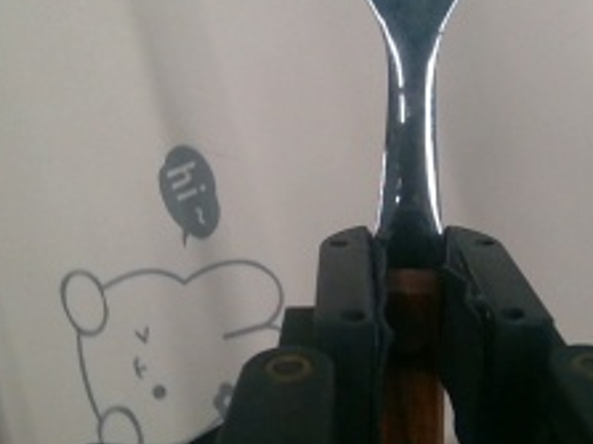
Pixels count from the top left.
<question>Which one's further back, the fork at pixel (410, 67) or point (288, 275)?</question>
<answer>point (288, 275)</answer>
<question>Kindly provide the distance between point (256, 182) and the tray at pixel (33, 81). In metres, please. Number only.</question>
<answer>0.084</answer>
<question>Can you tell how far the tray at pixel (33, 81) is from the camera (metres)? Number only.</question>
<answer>0.210</answer>
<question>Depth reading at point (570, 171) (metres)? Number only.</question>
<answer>0.206</answer>
